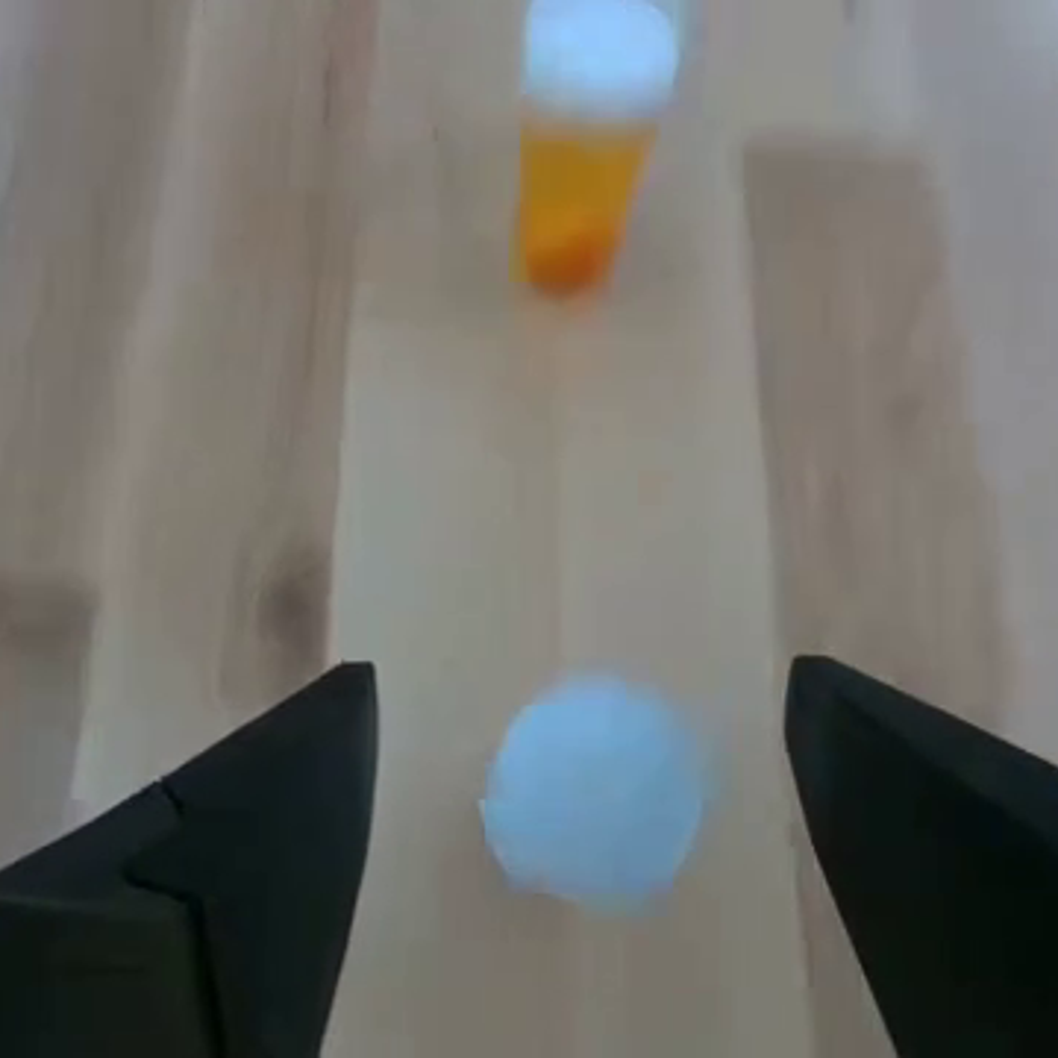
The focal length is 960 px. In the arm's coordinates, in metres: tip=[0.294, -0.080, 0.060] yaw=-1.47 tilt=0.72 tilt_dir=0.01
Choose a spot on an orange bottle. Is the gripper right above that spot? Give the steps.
Orange bottle: pixel (580, 148)
Going straight down, the gripper lands at: (572, 717)
Offset right in the image ≈ 0.006 m
Offset up in the image ≈ 0.099 m
Image right, in the arm's axes = (cos(yaw), sin(yaw)) = (cos(-1.47), sin(-1.47)) = (0.101, -0.995)
Image up, in the arm's axes = (-sin(yaw), cos(yaw)) = (0.995, 0.101)
Move = offset right × image right + offset up × image up = 0.006 × (0.101, -0.995) + 0.099 × (0.995, 0.101) = (0.099, 0.004) m
New position = tip + move = (0.294, -0.080) + (0.099, 0.004) = (0.393, -0.076) m
Length of the move = √(0.099² + 0.004²) = 0.099 m
Lined up (within 0.02 m)? 0.099 ≥ 0.02, so no
